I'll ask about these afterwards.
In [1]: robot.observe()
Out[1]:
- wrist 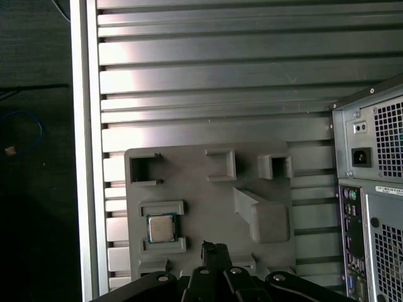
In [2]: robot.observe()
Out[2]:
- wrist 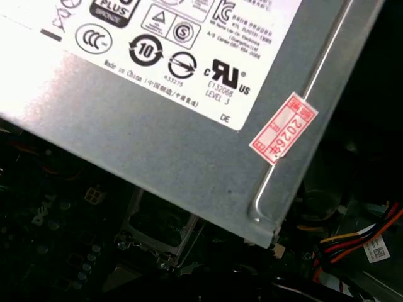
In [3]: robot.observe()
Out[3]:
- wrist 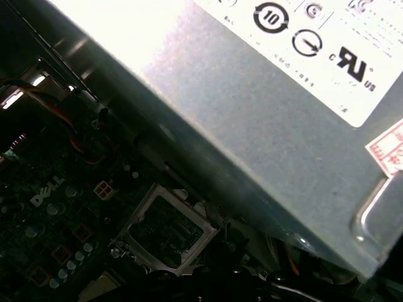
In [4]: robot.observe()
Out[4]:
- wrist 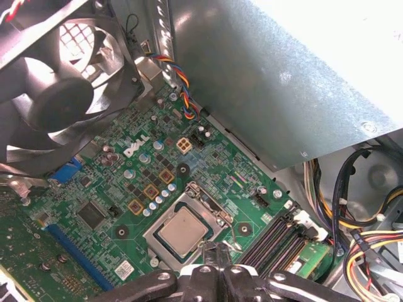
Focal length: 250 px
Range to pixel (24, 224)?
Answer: around 0.184m
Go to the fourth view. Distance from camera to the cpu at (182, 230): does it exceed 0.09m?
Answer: yes
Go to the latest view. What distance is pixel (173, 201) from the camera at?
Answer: around 0.220m
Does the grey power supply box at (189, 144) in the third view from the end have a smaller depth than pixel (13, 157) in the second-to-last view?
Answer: yes
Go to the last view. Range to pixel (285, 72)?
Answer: around 0.118m
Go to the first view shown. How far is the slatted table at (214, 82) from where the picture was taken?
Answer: around 0.342m
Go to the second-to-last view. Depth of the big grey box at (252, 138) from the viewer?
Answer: around 0.043m
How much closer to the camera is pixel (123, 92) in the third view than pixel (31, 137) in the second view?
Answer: 0.102m
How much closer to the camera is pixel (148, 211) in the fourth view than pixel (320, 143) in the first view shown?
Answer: 0.132m
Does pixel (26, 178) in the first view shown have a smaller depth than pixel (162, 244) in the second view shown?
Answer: no
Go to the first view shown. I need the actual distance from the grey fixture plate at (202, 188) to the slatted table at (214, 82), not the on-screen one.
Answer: around 0.145m
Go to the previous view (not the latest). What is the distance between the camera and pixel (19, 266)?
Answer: around 0.166m
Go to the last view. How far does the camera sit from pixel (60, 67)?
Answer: around 0.122m
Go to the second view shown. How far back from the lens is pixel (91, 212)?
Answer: around 0.191m
